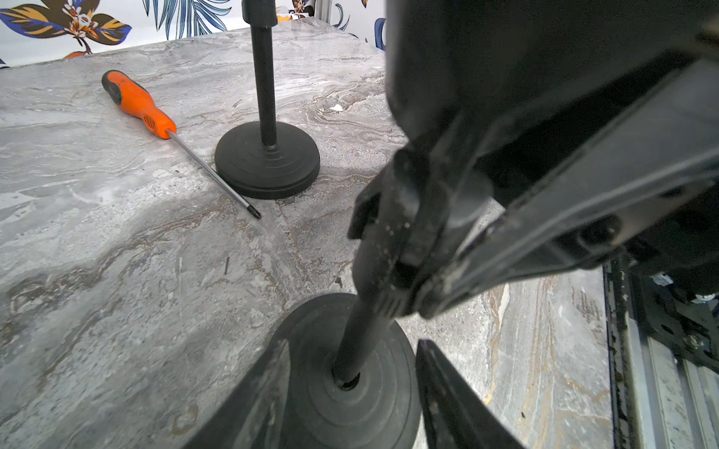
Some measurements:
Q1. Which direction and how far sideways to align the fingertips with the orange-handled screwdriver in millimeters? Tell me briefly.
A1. It's 243 mm to the left.

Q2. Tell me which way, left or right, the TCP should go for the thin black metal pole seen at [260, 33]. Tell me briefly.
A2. The thin black metal pole seen at [260, 33]? left.

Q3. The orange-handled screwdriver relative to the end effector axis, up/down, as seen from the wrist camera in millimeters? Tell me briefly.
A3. Jog 69 mm up.

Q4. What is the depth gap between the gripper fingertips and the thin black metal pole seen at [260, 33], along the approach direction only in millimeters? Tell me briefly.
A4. It's 169 mm.

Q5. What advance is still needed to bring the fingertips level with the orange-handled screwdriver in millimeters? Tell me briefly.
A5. The orange-handled screwdriver: 234 mm.

